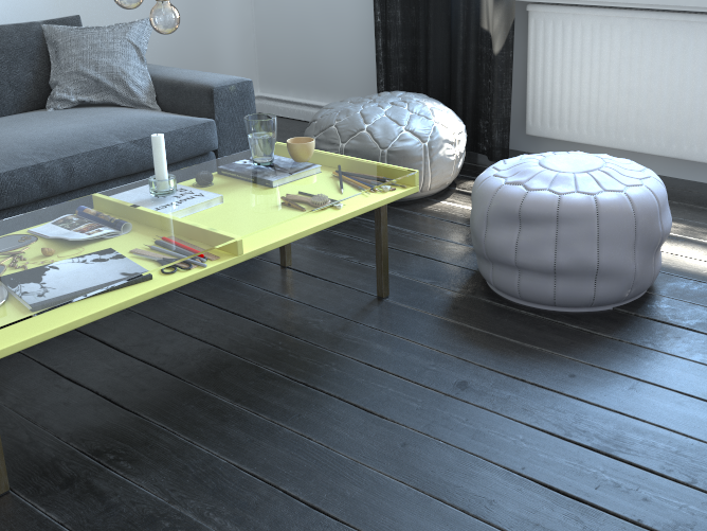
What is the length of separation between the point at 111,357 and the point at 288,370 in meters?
0.50

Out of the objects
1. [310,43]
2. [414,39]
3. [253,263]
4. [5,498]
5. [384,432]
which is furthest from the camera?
[310,43]

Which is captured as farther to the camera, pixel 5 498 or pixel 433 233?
pixel 433 233

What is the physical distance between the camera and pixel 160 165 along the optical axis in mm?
2559

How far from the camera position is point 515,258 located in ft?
8.83

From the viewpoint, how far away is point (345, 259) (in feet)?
10.5

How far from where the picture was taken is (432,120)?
145 inches

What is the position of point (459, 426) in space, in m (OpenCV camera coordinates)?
(0.25, 0.37, 2.18)

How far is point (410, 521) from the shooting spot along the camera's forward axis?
6.13 feet

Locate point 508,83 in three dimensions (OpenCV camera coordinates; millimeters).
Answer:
(686, -805, 4055)

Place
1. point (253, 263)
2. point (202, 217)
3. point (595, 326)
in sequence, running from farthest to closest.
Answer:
point (202, 217) → point (253, 263) → point (595, 326)

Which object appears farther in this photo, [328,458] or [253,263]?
[253,263]

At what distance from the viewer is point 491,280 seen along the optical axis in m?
2.84

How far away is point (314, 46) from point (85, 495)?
338cm

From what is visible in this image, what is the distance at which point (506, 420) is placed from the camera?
2196 mm

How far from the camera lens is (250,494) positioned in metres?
1.98

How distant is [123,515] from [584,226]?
4.68 ft

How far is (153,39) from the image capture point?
4.73m

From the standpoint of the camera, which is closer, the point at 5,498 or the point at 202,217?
the point at 5,498

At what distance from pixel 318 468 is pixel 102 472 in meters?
0.47

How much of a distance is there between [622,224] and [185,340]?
4.17 feet

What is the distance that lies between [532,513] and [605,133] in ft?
8.06

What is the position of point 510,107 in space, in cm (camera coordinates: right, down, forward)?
(70, -70, 410)
